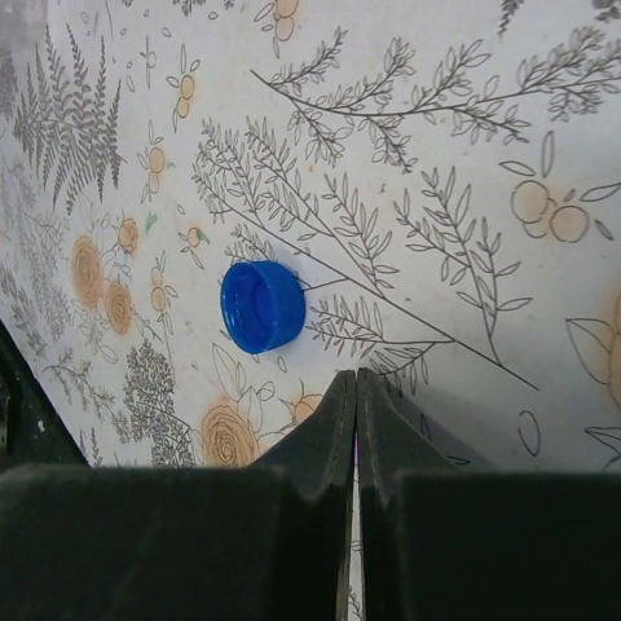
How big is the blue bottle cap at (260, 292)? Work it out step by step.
Real size ≈ 2.8 cm
Opposite edges: (255, 262), (270, 348)
Size in the image = √((270 − 255)² + (348 − 262)²) = 87 px
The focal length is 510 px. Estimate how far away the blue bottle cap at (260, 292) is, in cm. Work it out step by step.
Distance = focal length × real size ÷ size in the image = 510 × 2.8 ÷ 87 = 16.4 cm
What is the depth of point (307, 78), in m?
0.157
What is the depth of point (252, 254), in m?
0.183
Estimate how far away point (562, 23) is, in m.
0.107
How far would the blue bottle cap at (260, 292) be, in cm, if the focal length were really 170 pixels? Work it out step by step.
Distance = focal length × real size ÷ size in the image = 170 × 2.8 ÷ 87 = 5.5 cm
